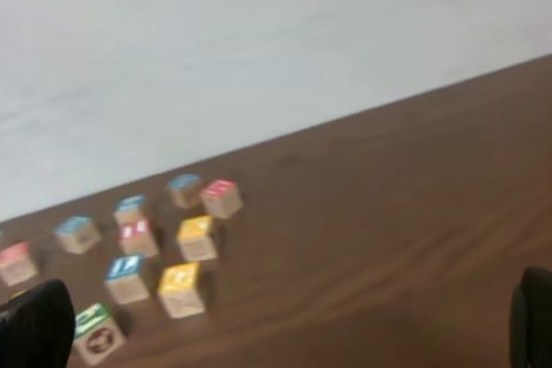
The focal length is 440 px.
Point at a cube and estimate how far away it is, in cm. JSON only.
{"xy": [97, 340], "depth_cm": 34.2}
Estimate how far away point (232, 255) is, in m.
0.423
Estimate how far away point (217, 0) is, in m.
0.553
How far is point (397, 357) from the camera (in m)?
0.285
